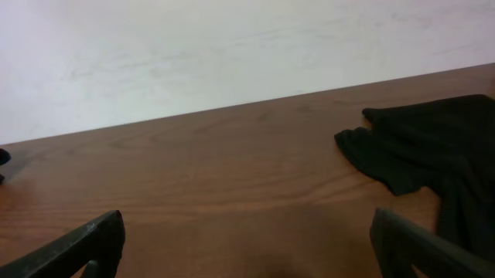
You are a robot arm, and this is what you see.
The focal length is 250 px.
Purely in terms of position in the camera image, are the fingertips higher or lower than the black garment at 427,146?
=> lower
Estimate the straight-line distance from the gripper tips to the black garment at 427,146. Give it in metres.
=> approx 0.328 m
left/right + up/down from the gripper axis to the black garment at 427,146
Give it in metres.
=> right: 0.234 m, then down: 0.072 m
